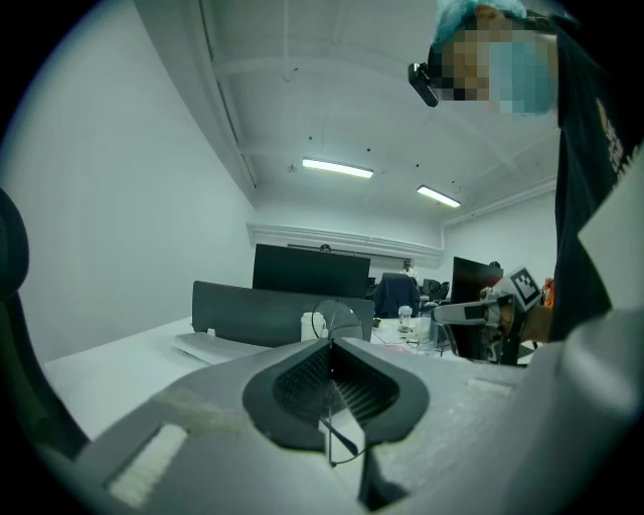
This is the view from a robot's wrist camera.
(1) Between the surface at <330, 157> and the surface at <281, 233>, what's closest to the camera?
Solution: surface at <330, 157>
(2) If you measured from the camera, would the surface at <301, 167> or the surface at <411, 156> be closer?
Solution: surface at <411, 156>
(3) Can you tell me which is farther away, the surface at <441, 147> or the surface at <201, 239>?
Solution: surface at <441, 147>
